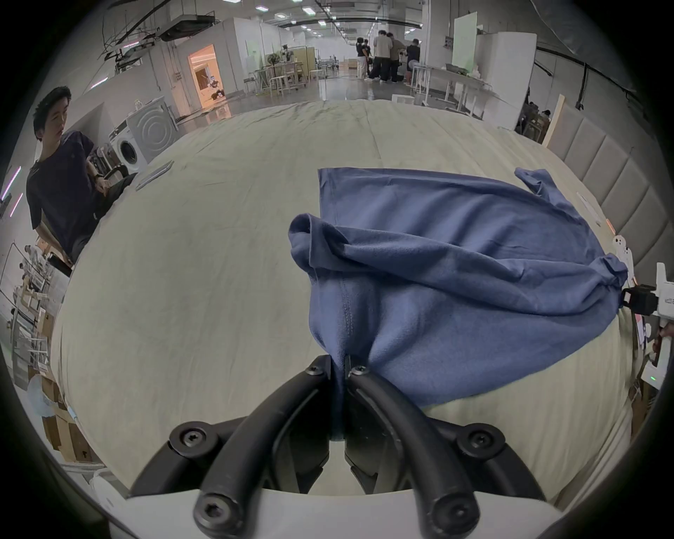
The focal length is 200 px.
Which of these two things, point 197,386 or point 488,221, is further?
point 488,221

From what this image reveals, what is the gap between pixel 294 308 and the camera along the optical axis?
19.0cm

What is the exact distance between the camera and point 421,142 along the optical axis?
0.378 metres

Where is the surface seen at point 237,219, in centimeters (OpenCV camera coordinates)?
(-14.5, -7.5, 26.2)

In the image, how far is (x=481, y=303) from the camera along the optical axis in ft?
0.511

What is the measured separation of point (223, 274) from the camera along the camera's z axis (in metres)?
0.213

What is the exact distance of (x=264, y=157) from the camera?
14.18 inches

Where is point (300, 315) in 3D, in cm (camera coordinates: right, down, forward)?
(-3.5, 4.4, 18.5)

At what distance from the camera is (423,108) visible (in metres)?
0.591

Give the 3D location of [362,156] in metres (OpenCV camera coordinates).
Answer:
(0.047, -0.213, 0.334)

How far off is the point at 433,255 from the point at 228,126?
858 mm

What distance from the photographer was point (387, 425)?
0.181ft

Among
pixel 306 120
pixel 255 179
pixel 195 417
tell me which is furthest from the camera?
pixel 306 120

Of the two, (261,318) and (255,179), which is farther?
(255,179)

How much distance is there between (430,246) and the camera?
15.2cm

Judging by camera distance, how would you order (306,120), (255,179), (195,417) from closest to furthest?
(195,417)
(255,179)
(306,120)

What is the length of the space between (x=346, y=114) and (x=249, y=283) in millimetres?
594

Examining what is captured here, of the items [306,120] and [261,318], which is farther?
[306,120]

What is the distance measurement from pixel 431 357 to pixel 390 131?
505 millimetres

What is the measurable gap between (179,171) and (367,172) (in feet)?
1.714

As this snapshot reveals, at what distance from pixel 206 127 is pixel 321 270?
102.2cm

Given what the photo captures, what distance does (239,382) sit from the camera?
153 mm

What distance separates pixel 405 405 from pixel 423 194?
0.871 ft
